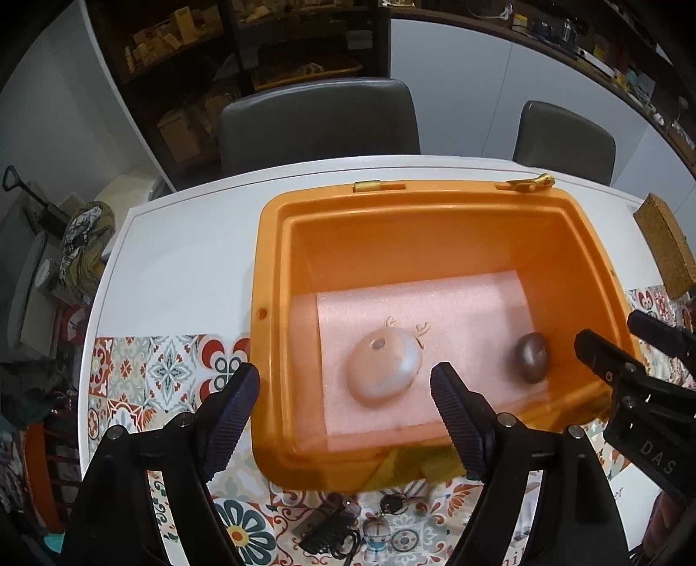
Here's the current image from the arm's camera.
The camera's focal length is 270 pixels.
### Of the orange plastic bin and the pink foam sheet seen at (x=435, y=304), which one is farther from the camera? Answer in JSON.
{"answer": "pink foam sheet"}

### Could you tell me the width of the pale round deer-shaped gadget, in millimetres? Answer in JSON.
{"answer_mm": 81}

### Checking: how far is the pale round deer-shaped gadget from my camera right now, in millimetres? Answer in JSON.
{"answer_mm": 228}

### Distance of the patterned tile-print mat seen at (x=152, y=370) from the lens, in millimetres? Answer in JSON.
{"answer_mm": 281}

